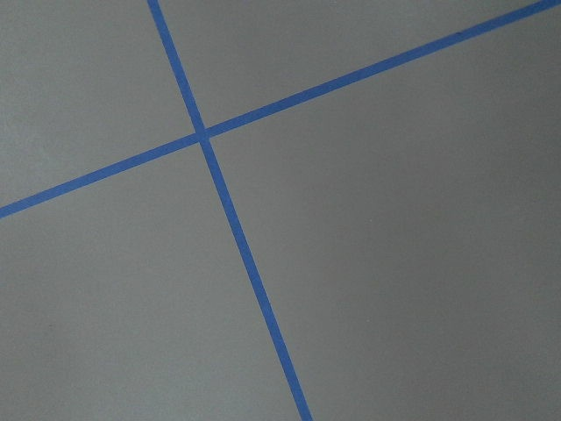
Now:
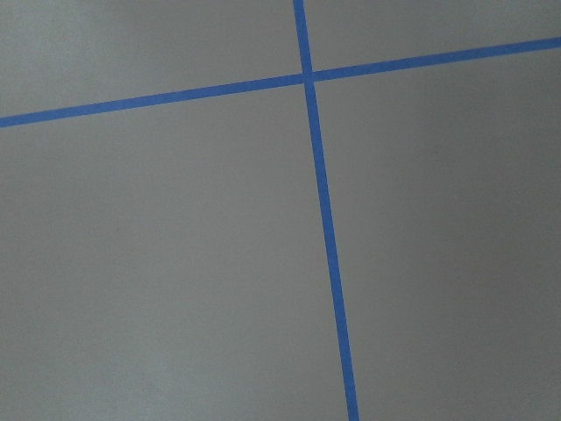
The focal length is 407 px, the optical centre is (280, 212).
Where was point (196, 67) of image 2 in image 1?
[93, 150]
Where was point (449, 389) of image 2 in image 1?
[408, 407]
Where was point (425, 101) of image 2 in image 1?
[319, 133]
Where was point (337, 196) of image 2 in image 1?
[256, 244]
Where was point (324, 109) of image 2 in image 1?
[224, 162]
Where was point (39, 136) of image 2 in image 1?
out of view
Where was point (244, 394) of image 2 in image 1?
out of view
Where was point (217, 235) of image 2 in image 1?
[149, 308]
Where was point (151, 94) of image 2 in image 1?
[54, 185]
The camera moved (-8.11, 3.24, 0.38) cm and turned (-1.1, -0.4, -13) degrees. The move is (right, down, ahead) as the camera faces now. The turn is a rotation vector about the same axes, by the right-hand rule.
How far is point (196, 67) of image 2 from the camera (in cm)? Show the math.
In image 1: (93, 150)
Lens distortion: small
With the camera's turn undone = (93, 150) rotated by (1.1, 0.4, 13) degrees = (115, 102)
Shift in x = 115 - 196 = -81 px
Pixels from centre = 115 - 280 = -165 px
Depth = (focal length * move right - pixels from centre * move ahead) / shift = (407 * (-8.11) - (-165) * 0.38) / (-81) = (-3300.77 - (-62.7)) / (-81) = -3238.07 / (-81) = 40.0 cm
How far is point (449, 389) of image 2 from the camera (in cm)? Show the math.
In image 1: (408, 407)
Lens distortion: small
With the camera's turn undone = (408, 407) rotated by (1.1, 0.4, 13) degrees = (364, 422)
Shift in x = 364 - 449 = -85 px
Pixels from centre = 364 - 280 = 84 px
Depth = (focal length * move right - pixels from centre * move ahead) / shift = (407 * (-8.11) - 84 * 0.38) / (-85) = (-3300.77 - 31.92) / (-85) = -3332.69 / (-85) = 39.2 cm
